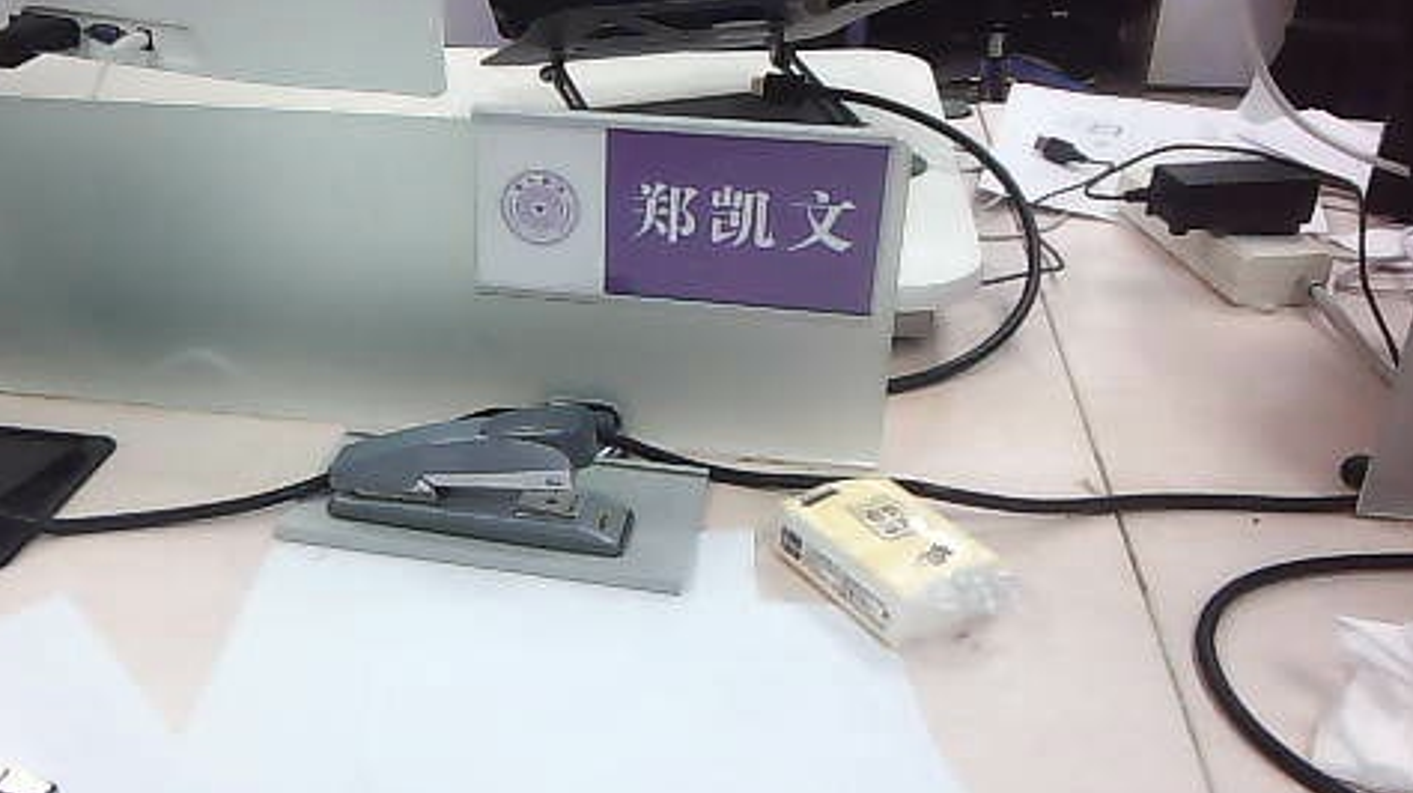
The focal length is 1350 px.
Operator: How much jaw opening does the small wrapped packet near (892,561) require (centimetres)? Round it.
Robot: 5 centimetres
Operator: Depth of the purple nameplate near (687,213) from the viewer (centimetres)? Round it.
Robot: 59 centimetres
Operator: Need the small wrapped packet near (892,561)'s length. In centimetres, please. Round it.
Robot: 8 centimetres
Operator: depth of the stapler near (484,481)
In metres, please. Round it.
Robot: 0.58 metres
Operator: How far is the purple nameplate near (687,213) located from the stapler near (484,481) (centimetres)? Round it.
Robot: 15 centimetres
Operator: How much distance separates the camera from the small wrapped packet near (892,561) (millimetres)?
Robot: 529 millimetres
